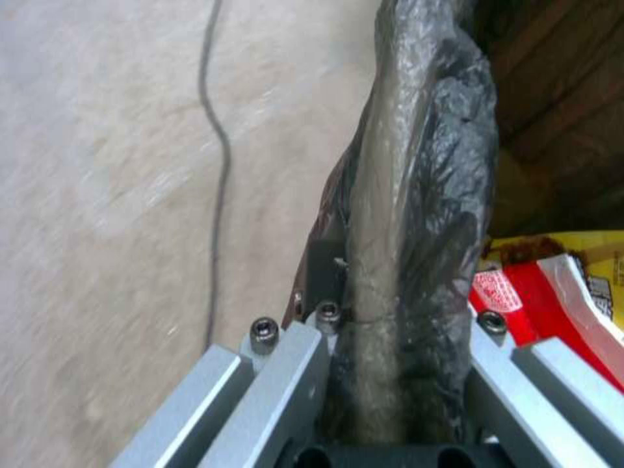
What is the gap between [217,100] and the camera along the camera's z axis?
59.9 cm

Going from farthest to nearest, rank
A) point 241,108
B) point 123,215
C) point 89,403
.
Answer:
point 241,108 > point 123,215 > point 89,403

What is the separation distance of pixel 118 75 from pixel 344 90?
442 mm

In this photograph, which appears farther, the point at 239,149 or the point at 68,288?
the point at 239,149

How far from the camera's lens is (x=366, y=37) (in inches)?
26.46

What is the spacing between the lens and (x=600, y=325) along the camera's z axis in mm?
198

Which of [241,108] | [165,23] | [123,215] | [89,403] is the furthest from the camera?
[165,23]

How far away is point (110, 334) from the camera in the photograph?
0.434m

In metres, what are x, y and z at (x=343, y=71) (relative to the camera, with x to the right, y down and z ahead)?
(0.065, -0.247, 0.632)

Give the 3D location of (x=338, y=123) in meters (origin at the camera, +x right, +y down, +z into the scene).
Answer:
(0.052, -0.154, 0.580)

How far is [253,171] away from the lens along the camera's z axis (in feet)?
1.767

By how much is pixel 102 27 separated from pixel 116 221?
1.267 ft

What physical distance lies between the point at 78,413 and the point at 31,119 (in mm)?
429

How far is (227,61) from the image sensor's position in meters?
0.639

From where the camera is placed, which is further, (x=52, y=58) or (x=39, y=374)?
(x=52, y=58)

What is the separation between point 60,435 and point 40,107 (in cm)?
45.6

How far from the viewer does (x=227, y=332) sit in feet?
1.438

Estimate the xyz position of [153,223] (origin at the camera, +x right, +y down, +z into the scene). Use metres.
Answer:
(-0.245, -0.016, 0.498)

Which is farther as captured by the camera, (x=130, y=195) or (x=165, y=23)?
(x=165, y=23)

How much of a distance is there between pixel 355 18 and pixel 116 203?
0.552 meters

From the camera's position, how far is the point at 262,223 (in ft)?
1.647

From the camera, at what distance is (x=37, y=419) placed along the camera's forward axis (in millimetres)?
396

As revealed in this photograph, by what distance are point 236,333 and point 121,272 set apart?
0.190 metres
